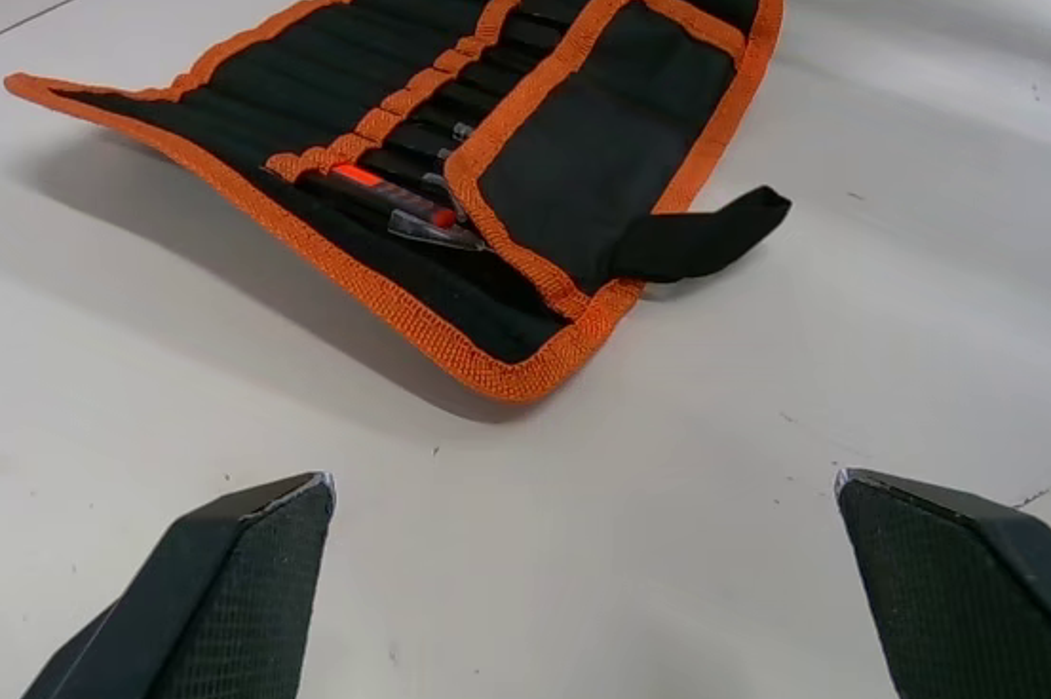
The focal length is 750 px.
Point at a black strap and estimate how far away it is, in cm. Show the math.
Pixel: (666, 247)
Edge pixels: (695, 214), (710, 273)
Span in the image = sqrt((710 - 695)**2 + (273 - 214)**2) = 61 px
True span ~ 1.7 cm
Distance = focal length * true span / span in the image = 750 * 1.7 / 61 = 20.9 cm
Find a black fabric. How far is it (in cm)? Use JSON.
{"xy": [590, 162], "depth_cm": 22.0}
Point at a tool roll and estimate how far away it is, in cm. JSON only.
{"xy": [483, 143], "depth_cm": 21.4}
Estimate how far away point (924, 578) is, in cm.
8.1
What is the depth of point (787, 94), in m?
0.29
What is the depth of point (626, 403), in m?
0.19
